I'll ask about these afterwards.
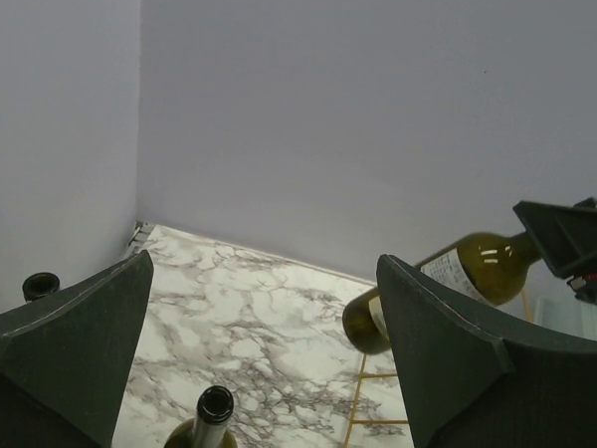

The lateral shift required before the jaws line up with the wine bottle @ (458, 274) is 0.179 m right.
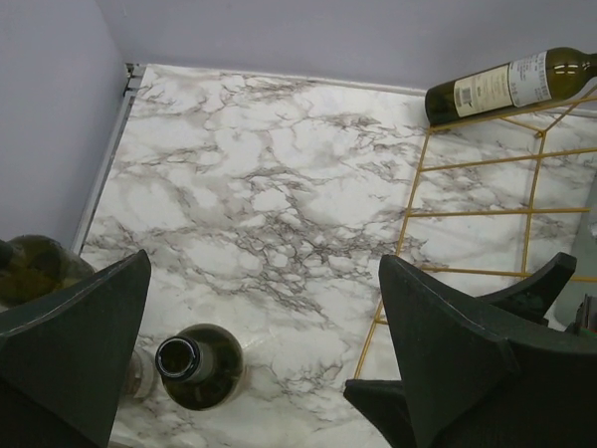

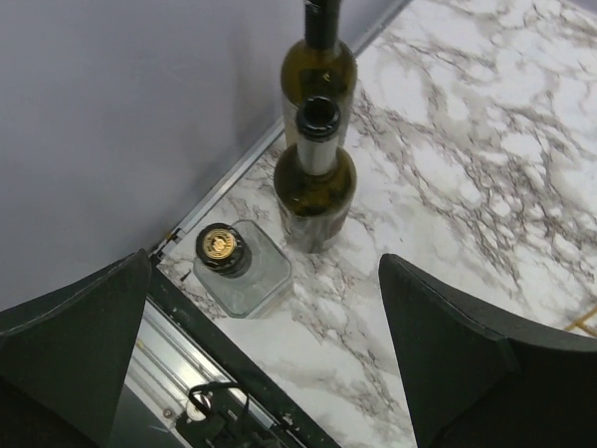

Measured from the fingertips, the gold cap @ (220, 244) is 0.090 m away.
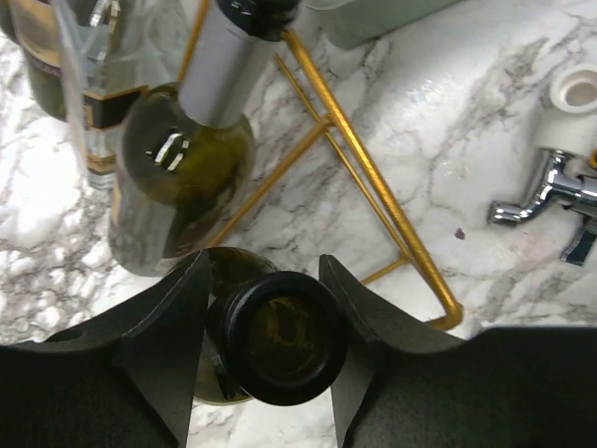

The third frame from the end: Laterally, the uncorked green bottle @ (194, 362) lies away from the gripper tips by 0.049 m left.
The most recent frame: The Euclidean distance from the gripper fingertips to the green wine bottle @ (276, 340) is 0.050 m.
